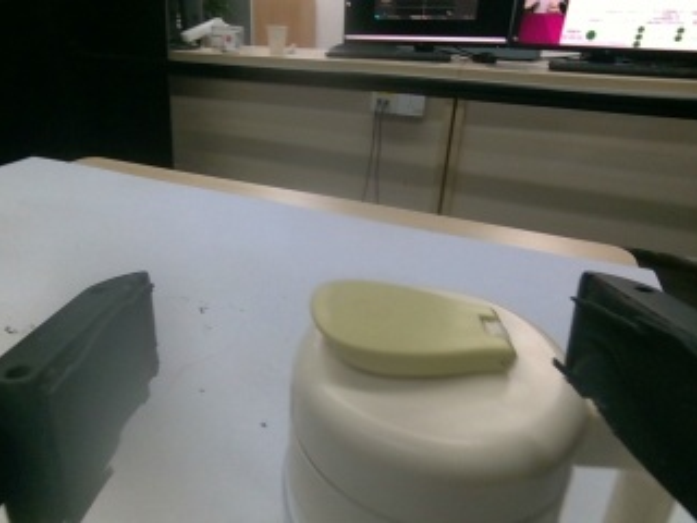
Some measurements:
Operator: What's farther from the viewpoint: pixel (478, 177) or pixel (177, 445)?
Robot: Pixel (478, 177)
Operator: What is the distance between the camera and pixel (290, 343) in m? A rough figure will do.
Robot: Approximately 0.3 metres
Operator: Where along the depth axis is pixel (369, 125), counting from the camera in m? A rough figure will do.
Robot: Approximately 1.6 metres
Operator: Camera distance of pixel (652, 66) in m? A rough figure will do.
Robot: Approximately 1.5 metres
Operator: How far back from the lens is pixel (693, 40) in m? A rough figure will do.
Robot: Approximately 1.5 metres
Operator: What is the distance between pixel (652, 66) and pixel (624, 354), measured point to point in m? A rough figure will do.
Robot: Approximately 1.8 metres
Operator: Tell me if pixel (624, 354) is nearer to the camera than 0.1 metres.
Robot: Yes
